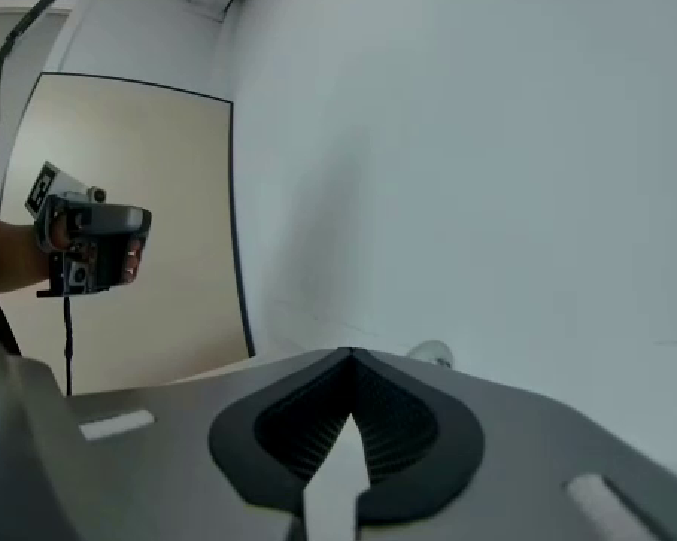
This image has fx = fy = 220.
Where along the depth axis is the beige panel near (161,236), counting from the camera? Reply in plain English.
The depth of the beige panel near (161,236) is 71.8 cm.
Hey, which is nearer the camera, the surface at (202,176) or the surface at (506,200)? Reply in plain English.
Comparing the surface at (202,176) with the surface at (506,200), the nearer to the camera is the surface at (506,200).
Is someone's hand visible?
Yes, at the left.
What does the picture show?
A gripper's grey body and black fingers fill the bottom of the view, facing a plain pale wall, while a hand at left holds a dark device in front of a dark-edged beige panel.
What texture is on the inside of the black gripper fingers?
The inner faces of the black fingers are lined with fine ridges.
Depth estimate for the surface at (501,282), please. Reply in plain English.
The surface at (501,282) has a depth from the camera of 26.8 cm.
